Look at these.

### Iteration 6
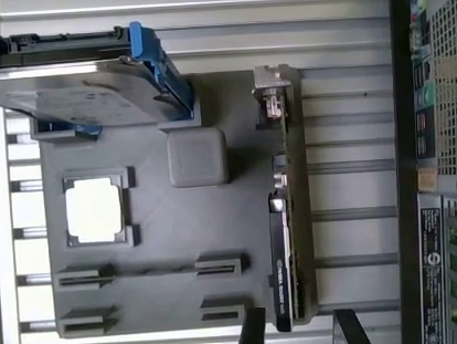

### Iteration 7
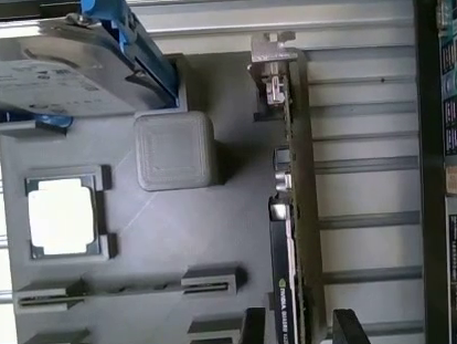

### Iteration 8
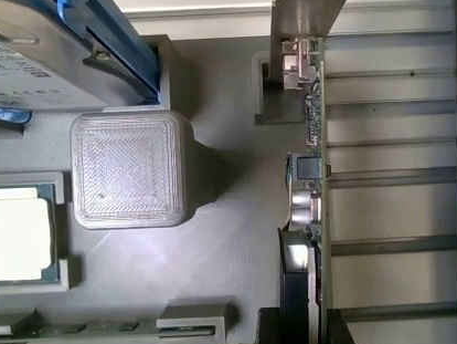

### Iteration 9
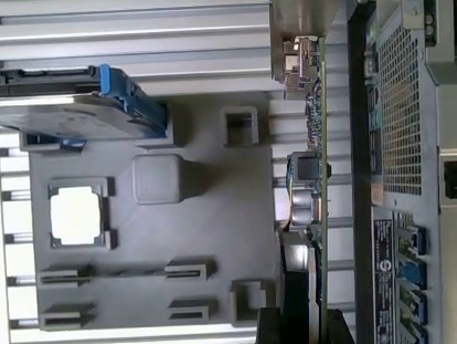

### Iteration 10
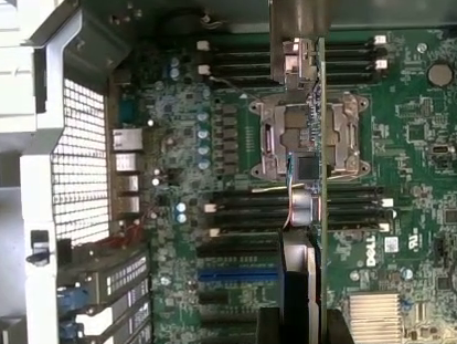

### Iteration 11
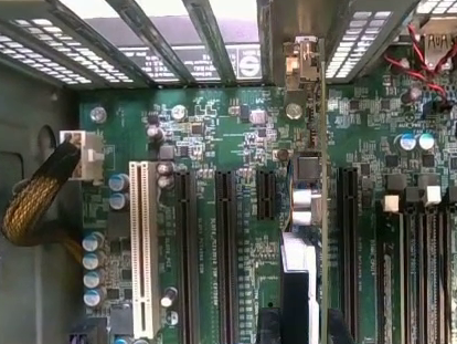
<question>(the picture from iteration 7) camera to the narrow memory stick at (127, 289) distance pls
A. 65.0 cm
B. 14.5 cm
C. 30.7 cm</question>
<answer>C.</answer>
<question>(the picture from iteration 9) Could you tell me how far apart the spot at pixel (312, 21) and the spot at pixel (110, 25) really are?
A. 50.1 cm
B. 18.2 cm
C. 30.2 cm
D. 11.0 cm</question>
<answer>C.</answer>
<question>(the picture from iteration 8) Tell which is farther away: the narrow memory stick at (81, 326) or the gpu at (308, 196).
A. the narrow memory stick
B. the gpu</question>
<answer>A.</answer>
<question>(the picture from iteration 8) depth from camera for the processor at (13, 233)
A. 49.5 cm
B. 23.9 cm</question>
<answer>B.</answer>
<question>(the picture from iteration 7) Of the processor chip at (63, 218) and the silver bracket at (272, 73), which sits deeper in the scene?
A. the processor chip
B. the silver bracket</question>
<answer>A.</answer>
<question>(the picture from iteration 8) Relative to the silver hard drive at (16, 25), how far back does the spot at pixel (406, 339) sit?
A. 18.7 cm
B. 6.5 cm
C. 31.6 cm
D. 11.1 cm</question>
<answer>D.</answer>
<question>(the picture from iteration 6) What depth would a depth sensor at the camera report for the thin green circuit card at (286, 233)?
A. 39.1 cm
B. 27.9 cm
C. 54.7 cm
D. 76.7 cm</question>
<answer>B.</answer>
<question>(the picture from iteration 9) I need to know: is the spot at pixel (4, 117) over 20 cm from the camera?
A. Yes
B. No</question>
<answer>A.</answer>
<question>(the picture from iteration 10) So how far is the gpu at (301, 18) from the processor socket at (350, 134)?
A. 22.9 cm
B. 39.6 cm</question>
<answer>A.</answer>
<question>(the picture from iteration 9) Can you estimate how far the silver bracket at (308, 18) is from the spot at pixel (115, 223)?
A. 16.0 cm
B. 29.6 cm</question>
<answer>B.</answer>
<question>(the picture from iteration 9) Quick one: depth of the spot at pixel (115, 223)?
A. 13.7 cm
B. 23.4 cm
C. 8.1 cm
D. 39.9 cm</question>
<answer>D.</answer>
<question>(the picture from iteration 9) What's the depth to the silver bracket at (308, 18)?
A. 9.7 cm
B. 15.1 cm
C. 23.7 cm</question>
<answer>B.</answer>
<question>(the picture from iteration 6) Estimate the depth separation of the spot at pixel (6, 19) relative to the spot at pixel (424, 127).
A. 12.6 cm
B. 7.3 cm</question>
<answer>B.</answer>
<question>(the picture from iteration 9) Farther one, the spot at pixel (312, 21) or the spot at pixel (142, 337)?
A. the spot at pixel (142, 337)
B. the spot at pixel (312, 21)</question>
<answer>A.</answer>
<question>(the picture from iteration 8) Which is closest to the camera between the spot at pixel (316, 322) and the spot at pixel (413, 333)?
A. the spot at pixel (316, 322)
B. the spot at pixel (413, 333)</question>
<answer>A.</answer>
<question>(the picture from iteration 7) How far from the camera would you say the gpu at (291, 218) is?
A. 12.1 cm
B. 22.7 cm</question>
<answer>B.</answer>
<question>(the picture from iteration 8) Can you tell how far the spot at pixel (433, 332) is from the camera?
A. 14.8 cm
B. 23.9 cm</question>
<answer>B.</answer>
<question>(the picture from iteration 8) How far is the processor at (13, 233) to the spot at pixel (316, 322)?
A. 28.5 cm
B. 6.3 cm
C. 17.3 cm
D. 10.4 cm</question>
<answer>C.</answer>
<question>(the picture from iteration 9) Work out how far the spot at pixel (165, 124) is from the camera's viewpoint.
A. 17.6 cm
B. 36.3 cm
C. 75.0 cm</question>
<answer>B.</answer>
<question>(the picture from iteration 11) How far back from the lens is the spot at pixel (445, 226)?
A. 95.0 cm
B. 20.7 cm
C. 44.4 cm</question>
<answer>B.</answer>
